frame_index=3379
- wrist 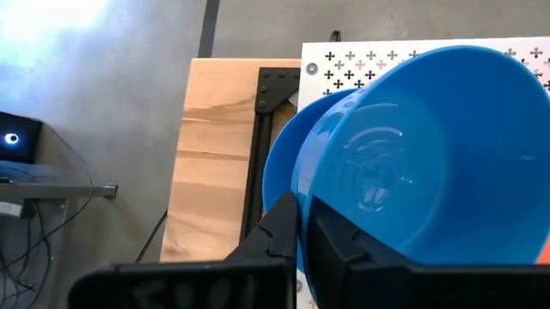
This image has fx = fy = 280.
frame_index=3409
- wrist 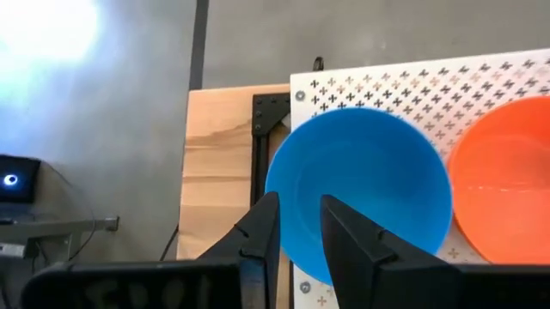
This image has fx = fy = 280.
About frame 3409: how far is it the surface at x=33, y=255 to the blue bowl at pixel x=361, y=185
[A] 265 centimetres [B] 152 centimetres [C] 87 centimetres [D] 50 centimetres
B

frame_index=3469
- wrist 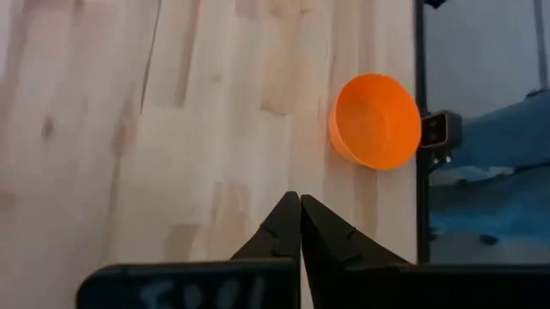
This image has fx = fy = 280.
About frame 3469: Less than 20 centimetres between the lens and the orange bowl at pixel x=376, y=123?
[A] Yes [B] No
B

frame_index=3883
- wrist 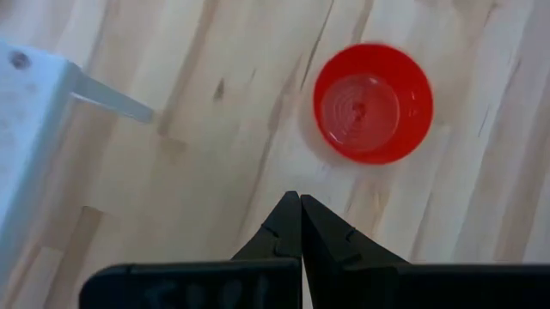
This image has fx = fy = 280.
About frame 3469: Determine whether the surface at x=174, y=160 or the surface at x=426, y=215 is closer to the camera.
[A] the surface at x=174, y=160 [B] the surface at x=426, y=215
A

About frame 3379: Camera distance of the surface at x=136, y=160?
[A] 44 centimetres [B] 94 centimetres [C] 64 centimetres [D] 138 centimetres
D

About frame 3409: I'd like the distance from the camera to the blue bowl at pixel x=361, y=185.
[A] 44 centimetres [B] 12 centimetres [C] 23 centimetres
C

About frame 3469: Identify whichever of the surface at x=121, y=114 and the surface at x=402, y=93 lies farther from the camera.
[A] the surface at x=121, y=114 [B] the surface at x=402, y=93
B

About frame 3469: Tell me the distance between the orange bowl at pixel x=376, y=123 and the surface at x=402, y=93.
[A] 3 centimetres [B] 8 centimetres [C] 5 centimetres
C

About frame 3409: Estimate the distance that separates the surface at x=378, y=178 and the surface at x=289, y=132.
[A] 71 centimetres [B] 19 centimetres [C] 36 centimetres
B

